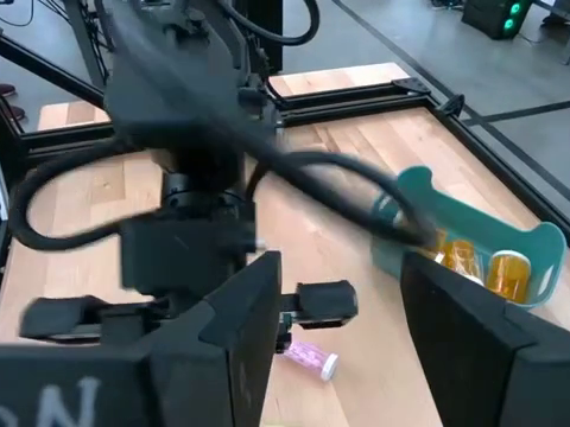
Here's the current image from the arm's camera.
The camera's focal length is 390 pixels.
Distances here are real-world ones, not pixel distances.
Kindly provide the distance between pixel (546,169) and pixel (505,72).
The direct distance between pixel (546,169) and pixel (505,72) works out to 1.05 m.
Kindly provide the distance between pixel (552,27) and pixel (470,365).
The direct distance between pixel (552,27) and pixel (470,365) works out to 4.10 m.
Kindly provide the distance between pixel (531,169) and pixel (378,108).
The direct distance between pixel (531,169) and pixel (378,108) works out to 1.57 m.
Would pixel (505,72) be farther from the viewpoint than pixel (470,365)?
yes
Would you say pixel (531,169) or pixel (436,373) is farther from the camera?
Of pixel (531,169) and pixel (436,373), the one farther from the camera is pixel (531,169).
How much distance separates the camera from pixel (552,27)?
The camera's distance to pixel (552,27) comes out to 3.12 m.
